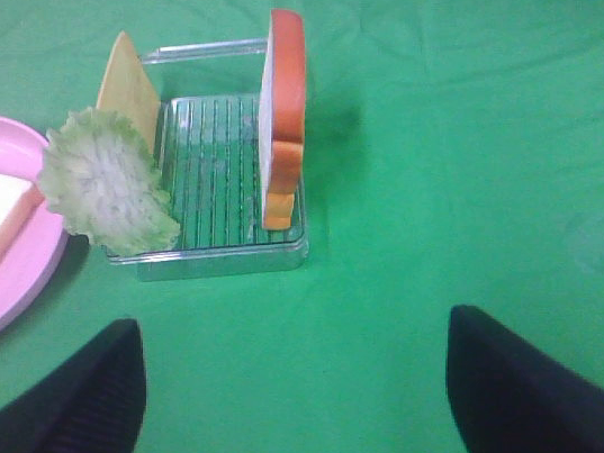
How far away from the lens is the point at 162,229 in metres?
0.393

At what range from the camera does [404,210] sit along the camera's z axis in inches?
16.20

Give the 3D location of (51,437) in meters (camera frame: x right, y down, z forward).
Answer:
(-0.034, 0.028, 0.076)

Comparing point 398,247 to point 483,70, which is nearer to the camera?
point 398,247

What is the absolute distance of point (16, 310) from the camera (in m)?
0.370

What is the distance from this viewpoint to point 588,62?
0.473 m

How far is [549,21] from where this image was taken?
0.500m

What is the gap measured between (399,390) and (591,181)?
211 millimetres

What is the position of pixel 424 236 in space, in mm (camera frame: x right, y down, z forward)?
(86, 7, 400)

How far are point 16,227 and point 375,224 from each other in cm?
26.5

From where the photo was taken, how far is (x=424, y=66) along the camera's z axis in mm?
482

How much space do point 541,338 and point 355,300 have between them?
0.382 feet

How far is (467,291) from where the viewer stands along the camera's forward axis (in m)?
0.378

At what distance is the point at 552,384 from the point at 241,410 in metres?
0.285

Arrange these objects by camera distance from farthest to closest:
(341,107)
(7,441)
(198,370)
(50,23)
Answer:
1. (50,23)
2. (341,107)
3. (198,370)
4. (7,441)

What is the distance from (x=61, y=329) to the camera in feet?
1.248

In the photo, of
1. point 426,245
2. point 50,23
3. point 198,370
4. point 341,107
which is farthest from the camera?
point 50,23

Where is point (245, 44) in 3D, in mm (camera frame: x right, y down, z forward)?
(-45, -147, 450)

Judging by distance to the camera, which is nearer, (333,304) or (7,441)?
(7,441)

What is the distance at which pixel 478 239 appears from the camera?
39.7 cm

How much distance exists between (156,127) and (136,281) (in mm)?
140

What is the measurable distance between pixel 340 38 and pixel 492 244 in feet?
0.769

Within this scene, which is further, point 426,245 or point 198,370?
point 426,245
